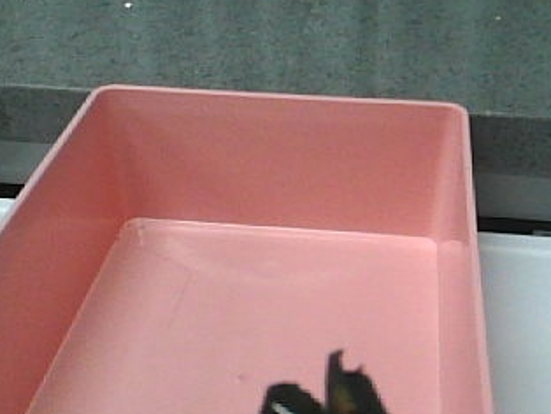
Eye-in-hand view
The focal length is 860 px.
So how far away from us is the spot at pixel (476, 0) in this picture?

71.4 cm.

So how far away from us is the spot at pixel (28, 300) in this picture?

46.5 cm.

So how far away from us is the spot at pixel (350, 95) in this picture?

58.3 cm.

